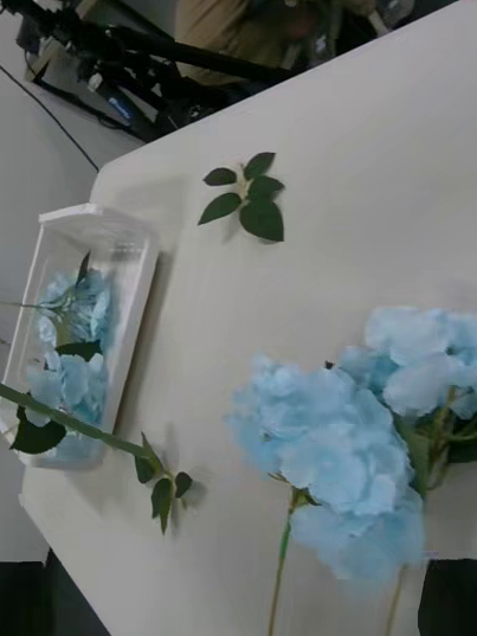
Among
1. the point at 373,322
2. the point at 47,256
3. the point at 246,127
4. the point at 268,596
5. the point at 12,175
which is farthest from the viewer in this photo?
the point at 12,175

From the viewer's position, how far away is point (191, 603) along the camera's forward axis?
1.570ft

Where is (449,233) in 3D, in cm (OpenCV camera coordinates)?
(16.1, -6.4, 36.4)

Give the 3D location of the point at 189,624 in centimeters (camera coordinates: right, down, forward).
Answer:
(-5.1, 32.6, 47.2)

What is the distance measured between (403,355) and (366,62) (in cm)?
33.6

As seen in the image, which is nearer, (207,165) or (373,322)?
(373,322)

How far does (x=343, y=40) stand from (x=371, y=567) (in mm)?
1720

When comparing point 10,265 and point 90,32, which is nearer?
point 90,32

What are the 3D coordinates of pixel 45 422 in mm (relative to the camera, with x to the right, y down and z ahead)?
(-247, 133, 581)

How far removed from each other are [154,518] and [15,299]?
1.850m

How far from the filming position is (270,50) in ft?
4.993

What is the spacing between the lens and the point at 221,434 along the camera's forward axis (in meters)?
0.505

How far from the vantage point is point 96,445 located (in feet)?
2.104

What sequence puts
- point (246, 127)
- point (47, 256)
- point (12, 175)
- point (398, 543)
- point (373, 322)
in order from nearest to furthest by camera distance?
point (398, 543)
point (373, 322)
point (246, 127)
point (47, 256)
point (12, 175)

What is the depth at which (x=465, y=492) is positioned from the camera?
309mm

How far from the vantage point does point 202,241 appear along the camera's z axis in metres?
0.622

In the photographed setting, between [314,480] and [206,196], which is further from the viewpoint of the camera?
[206,196]

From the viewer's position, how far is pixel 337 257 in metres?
0.441

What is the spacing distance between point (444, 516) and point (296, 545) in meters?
0.139

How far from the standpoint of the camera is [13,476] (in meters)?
2.323

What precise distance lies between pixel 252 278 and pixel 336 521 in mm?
311

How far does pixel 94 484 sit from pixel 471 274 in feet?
1.988

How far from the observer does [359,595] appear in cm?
34.5
